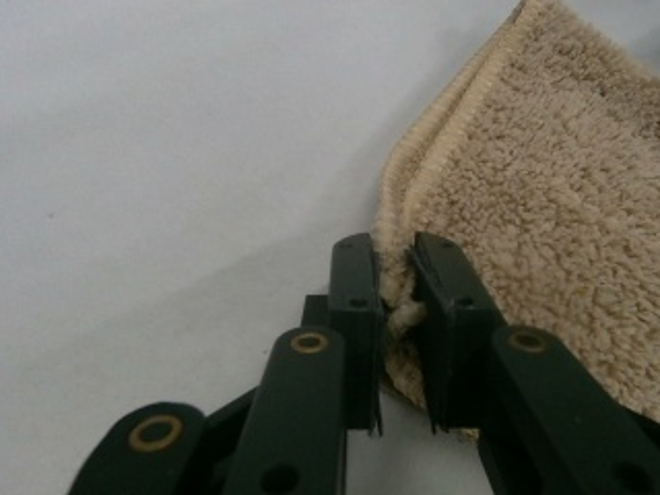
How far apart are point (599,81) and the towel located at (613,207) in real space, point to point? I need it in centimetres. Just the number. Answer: 4.9
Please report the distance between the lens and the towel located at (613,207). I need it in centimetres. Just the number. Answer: 11.0
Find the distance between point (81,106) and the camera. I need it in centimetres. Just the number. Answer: 12.3
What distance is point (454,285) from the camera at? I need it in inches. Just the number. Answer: 3.0
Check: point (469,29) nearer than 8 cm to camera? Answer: no
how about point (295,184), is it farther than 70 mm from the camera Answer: yes
